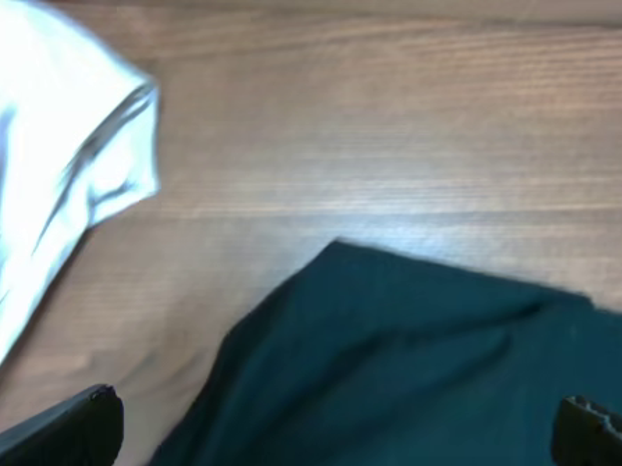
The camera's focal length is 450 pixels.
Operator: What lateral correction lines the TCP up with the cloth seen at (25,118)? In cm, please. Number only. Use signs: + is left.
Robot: +16.7
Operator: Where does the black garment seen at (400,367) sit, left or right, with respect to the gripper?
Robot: right
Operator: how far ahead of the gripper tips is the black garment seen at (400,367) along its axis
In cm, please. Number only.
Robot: 16.9
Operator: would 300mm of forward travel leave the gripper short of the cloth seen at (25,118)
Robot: No.
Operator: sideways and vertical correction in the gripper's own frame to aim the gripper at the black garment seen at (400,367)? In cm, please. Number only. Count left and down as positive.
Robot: -4.0, +13.3
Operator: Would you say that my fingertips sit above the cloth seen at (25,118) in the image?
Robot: No.
